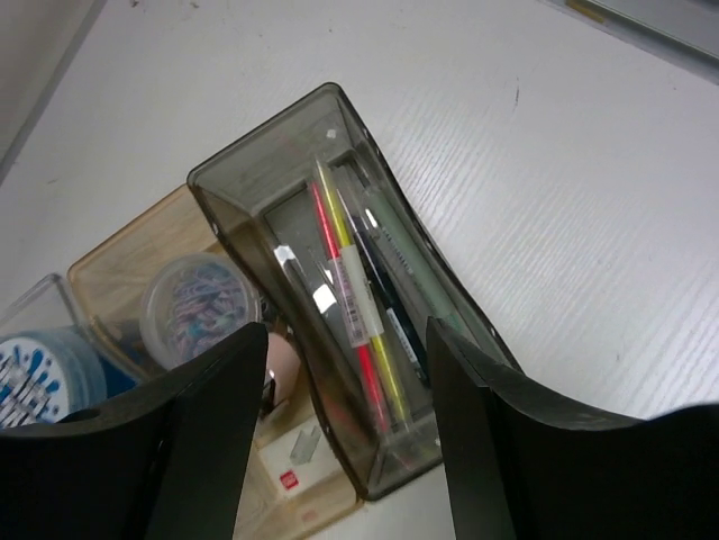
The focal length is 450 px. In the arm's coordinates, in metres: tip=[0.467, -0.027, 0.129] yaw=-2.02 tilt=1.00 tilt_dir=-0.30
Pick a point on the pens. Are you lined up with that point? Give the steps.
Pens: at (357, 321)
Going straight down, the gripper lands at: (394, 327)
Error right in the image: about -0.017 m
Error up in the image: about 0.004 m
Image right, in the arm's axes = (cos(yaw), sin(yaw)) = (cos(-2.02), sin(-2.02)) = (-0.434, -0.901)
Image up, in the arm's axes = (-sin(yaw), cos(yaw)) = (0.901, -0.434)
Move = error right * image right + error up * image up = -0.017 * (-0.434, -0.901) + 0.004 * (0.901, -0.434) = (0.011, 0.014) m
New position = tip + move = (0.467, -0.027) + (0.011, 0.014) = (0.478, -0.013) m
Length of the move = sqrt(0.011^2 + 0.014^2) = 0.018 m
Lined up (within 0.02 m)? 0.018 < 0.02, so yes
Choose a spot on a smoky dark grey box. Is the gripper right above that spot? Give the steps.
Smoky dark grey box: at (270, 169)
Going straight down, the gripper lands at: (394, 327)
Error right in the image: about -0.054 m
Error up in the image: about 0.080 m
Image right, in the arm's axes = (cos(yaw), sin(yaw)) = (cos(-2.02), sin(-2.02)) = (-0.434, -0.901)
Image up, in the arm's axes = (-sin(yaw), cos(yaw)) = (0.901, -0.434)
Move = error right * image right + error up * image up = -0.054 * (-0.434, -0.901) + 0.080 * (0.901, -0.434) = (0.096, 0.014) m
New position = tip + move = (0.467, -0.027) + (0.096, 0.014) = (0.563, -0.013) m
Length of the move = sqrt(0.096^2 + 0.014^2) = 0.097 m
Lined up (within 0.02 m)? 0.097 >= 0.02, so no
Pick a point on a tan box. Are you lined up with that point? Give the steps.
Tan box: at (124, 264)
Going straight down, the gripper lands at: (394, 327)
Error right in the image: about -0.120 m
Error up in the image: about 0.032 m
Image right, in the arm's axes = (cos(yaw), sin(yaw)) = (cos(-2.02), sin(-2.02)) = (-0.434, -0.901)
Image up, in the arm's axes = (-sin(yaw), cos(yaw)) = (0.901, -0.434)
Move = error right * image right + error up * image up = -0.120 * (-0.434, -0.901) + 0.032 * (0.901, -0.434) = (0.081, 0.094) m
New position = tip + move = (0.467, -0.027) + (0.081, 0.094) = (0.548, 0.067) m
Length of the move = sqrt(0.081^2 + 0.094^2) = 0.124 m
Lined up (within 0.02 m)? 0.124 >= 0.02, so no
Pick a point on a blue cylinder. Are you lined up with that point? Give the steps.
Blue cylinder: at (38, 366)
Going straight down, the gripper lands at: (394, 327)
Error right in the image: about -0.150 m
Error up in the image: about -0.014 m
Image right, in the arm's axes = (cos(yaw), sin(yaw)) = (cos(-2.02), sin(-2.02)) = (-0.434, -0.901)
Image up, in the arm's axes = (-sin(yaw), cos(yaw)) = (0.901, -0.434)
Move = error right * image right + error up * image up = -0.150 * (-0.434, -0.901) + (-0.014) * (0.901, -0.434) = (0.052, 0.141) m
New position = tip + move = (0.467, -0.027) + (0.052, 0.141) = (0.519, 0.114) m
Length of the move = sqrt(0.052^2 + 0.141^2) = 0.150 m
Lined up (within 0.02 m)? 0.150 >= 0.02, so no
